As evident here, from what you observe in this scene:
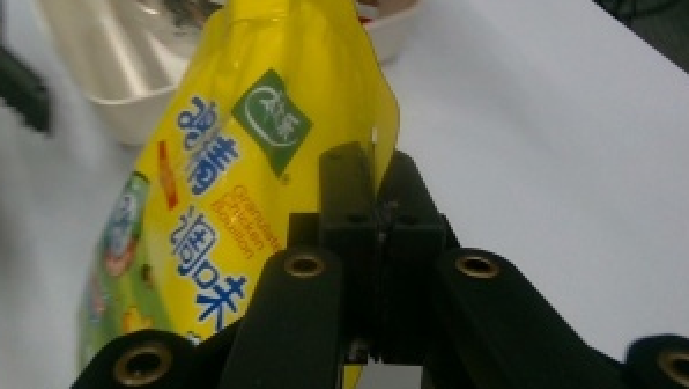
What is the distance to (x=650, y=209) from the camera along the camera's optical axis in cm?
32.1

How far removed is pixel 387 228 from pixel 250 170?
0.130 ft

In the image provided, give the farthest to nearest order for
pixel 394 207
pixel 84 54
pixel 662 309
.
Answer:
1. pixel 84 54
2. pixel 662 309
3. pixel 394 207

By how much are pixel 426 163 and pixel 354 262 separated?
252 millimetres

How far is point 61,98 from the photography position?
12.49 inches

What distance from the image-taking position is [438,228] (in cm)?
7.5

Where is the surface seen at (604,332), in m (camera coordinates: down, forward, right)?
(0.071, 0.275, 0.135)

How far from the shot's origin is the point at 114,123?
0.271m

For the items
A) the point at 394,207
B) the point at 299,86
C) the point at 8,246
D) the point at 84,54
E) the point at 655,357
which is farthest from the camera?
the point at 84,54

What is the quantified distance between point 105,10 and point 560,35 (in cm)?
34.6

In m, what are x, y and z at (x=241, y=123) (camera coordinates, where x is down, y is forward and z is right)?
(-0.016, 0.109, -0.023)

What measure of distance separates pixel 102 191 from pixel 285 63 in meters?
0.220

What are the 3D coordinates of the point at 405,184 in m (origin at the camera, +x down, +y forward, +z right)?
(-0.002, 0.086, 0.010)

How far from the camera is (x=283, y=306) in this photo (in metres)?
0.063

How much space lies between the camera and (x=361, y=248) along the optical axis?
0.076 meters

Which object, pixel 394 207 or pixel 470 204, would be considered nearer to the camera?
pixel 394 207

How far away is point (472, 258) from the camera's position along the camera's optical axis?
7.3 cm

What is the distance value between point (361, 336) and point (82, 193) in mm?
257

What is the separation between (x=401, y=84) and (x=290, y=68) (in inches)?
10.17

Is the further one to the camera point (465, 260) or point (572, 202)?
point (572, 202)

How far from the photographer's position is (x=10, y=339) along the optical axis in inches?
9.40

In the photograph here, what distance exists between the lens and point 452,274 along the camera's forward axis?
7.0 cm

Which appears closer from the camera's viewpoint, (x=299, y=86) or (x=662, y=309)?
(x=299, y=86)
